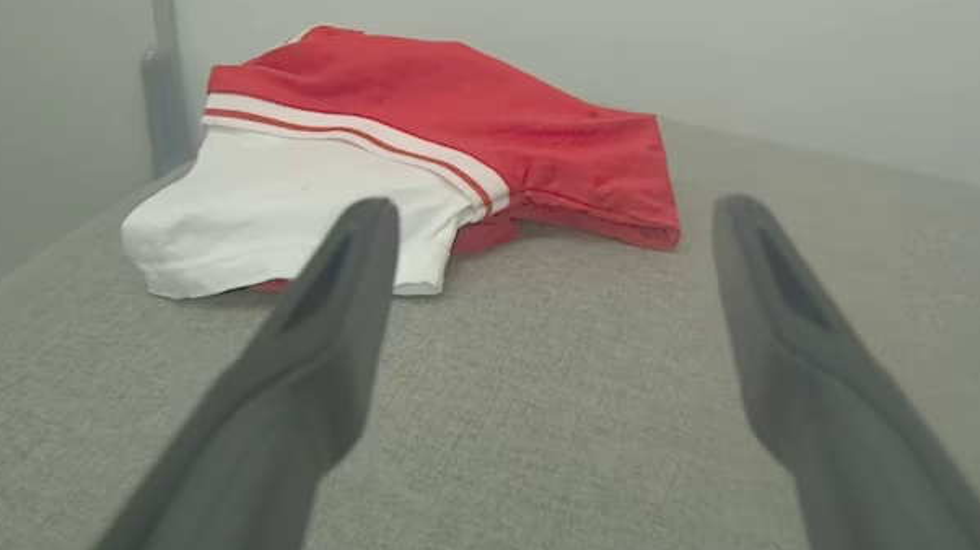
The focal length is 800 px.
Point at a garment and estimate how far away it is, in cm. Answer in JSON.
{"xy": [360, 114], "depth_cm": 38.8}
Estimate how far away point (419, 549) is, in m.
0.244
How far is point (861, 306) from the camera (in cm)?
36.0
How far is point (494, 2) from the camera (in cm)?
78.2
